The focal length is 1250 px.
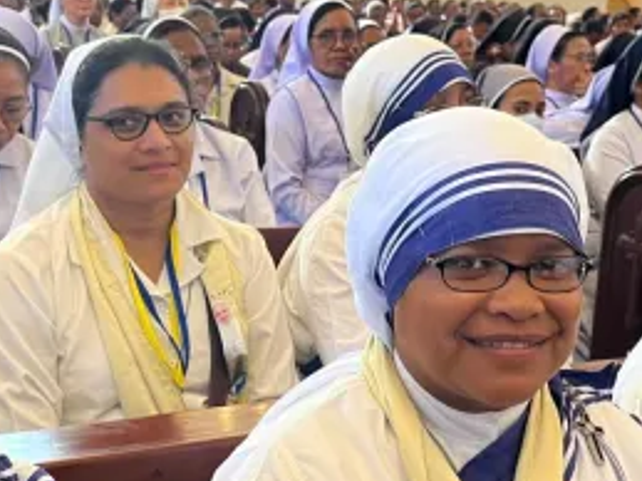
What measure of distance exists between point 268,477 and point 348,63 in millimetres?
4278

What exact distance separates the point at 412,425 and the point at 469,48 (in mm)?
8259

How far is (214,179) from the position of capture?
4.68 meters

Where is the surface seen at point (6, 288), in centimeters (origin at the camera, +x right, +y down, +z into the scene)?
(-63, 10, 250)

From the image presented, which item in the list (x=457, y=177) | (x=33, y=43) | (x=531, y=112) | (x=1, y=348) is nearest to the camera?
(x=457, y=177)

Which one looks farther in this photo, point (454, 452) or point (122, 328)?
point (122, 328)

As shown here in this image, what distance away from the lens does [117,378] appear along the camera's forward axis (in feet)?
8.18

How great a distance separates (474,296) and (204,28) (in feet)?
20.4

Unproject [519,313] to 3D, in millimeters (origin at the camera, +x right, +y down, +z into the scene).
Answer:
(244, 90, 1538)

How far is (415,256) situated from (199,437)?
0.63m

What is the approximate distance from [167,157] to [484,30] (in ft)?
33.5

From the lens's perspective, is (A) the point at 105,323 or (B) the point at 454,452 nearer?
(B) the point at 454,452

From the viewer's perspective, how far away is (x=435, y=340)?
157cm

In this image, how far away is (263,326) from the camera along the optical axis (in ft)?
9.13

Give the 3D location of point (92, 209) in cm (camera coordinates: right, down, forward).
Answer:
(-48, -6, 262)

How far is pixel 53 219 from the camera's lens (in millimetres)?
2614

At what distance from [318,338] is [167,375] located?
24.0 inches

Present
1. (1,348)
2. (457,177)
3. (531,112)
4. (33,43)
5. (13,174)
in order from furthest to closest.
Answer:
(33,43) > (531,112) > (13,174) > (1,348) > (457,177)

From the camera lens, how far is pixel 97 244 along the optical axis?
8.48 ft

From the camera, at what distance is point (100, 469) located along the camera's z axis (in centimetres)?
193

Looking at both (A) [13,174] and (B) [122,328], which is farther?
(A) [13,174]

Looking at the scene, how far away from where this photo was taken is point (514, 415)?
5.40 ft

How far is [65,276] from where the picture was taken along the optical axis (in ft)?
8.31
